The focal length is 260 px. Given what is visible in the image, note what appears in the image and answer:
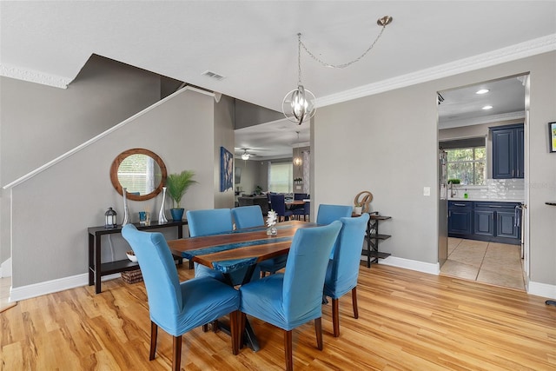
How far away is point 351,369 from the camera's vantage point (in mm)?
1740

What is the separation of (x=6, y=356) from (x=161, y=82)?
501 cm

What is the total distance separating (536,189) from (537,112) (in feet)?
2.77

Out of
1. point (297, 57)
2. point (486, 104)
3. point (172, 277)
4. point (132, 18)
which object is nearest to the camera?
point (172, 277)

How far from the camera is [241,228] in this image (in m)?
2.84

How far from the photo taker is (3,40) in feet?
8.85

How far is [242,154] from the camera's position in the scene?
37.8 feet

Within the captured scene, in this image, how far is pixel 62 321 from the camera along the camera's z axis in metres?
2.38

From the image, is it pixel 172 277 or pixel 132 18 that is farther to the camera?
pixel 132 18

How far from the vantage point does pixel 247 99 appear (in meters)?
4.68

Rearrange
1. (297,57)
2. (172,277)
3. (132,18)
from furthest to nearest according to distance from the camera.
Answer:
(297,57) > (132,18) > (172,277)

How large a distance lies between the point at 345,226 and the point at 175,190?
2752 mm

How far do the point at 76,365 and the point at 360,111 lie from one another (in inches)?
172

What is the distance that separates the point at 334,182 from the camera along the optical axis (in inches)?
179

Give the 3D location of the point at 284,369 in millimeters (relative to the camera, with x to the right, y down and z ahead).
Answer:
(43, 1225, 1746)

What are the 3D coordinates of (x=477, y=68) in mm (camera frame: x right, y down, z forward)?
(2442, -1437, 3217)

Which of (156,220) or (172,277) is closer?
(172,277)

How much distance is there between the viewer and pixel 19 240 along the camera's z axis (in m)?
2.87

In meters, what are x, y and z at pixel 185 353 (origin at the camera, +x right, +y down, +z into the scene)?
(-0.68, 1.23, 1.93)

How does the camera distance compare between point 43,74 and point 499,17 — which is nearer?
point 499,17

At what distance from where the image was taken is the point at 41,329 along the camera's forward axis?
225 centimetres

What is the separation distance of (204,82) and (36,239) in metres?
2.83

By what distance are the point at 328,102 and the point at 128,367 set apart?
4309 mm
